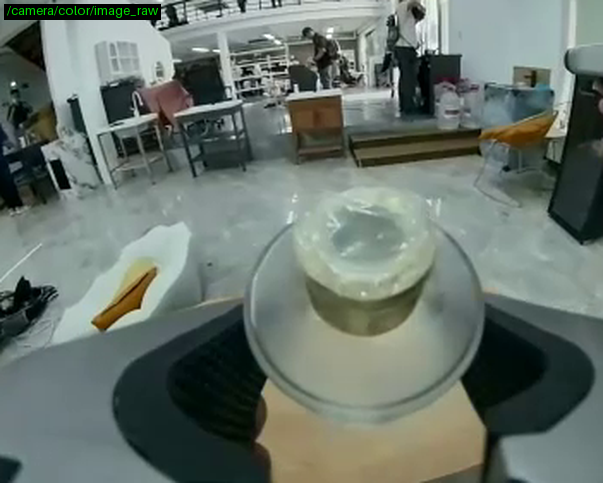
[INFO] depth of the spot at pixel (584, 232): 1.11m.
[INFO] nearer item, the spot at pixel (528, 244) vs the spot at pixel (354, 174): The spot at pixel (528, 244).
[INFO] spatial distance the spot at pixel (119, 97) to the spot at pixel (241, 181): 2.34m.
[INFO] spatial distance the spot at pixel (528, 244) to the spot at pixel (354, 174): 1.73m.
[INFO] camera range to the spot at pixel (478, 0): 2.00m.
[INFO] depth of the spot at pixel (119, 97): 3.07m.
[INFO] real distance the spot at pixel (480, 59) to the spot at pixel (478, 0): 0.89m.
